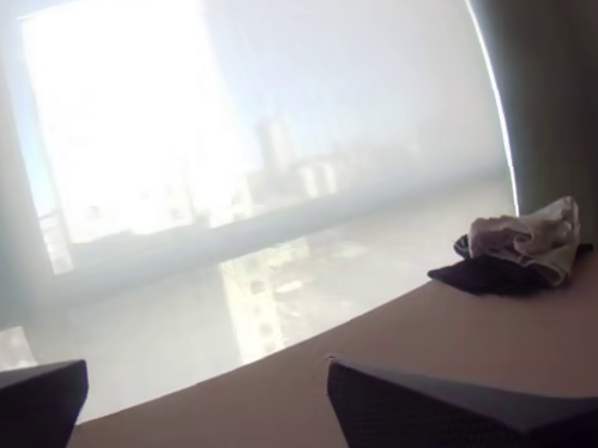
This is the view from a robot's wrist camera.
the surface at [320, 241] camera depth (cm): 83.5
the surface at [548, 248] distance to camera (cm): 69.0
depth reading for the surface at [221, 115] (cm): 72.7
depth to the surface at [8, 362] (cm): 54.8
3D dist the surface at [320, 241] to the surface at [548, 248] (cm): 46.4
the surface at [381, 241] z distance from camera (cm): 91.5
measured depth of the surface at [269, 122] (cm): 77.5
